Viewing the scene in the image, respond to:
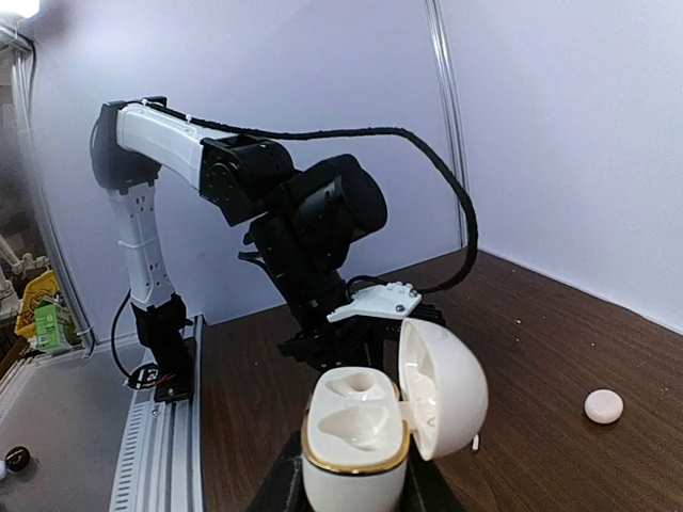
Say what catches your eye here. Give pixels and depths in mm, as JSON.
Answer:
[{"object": "white charging case", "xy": [359, 432], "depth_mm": 71}, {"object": "pale disc", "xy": [603, 405], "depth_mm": 319}]

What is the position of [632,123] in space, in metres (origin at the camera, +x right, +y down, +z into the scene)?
(0.461, -0.211, 0.431)

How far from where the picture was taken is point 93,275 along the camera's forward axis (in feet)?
2.212

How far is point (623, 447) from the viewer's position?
273 millimetres

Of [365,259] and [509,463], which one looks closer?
[509,463]

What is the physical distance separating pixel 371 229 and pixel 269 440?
0.308 m

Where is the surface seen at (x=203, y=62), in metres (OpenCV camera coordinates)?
(-0.303, -0.405, 0.653)

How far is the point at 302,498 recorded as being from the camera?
6.7 cm

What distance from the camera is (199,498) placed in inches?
12.56

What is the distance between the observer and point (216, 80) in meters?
0.674

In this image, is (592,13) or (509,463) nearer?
(509,463)

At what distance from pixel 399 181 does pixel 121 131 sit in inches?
25.84

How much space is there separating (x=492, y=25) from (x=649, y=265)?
58.1 cm

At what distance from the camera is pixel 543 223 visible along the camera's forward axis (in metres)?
0.693

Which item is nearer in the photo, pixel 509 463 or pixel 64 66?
pixel 509 463

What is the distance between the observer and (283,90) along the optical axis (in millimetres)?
729

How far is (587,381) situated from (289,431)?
39.8 cm

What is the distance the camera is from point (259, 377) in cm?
54.4
